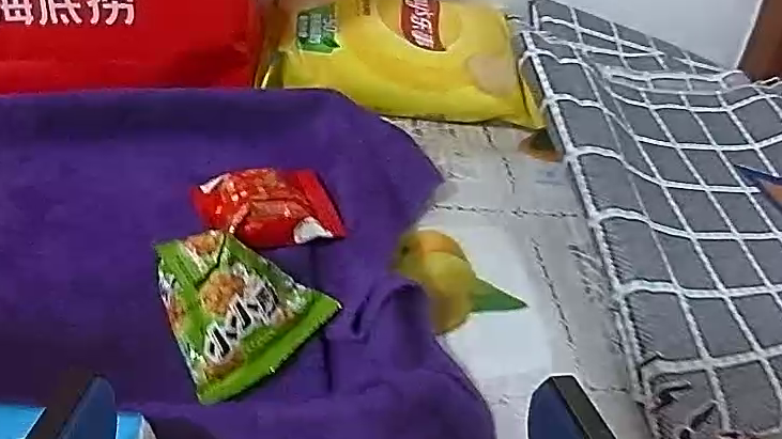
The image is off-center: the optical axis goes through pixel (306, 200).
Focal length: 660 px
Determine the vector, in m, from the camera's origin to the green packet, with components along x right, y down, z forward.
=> (-0.034, 0.043, 0.267)
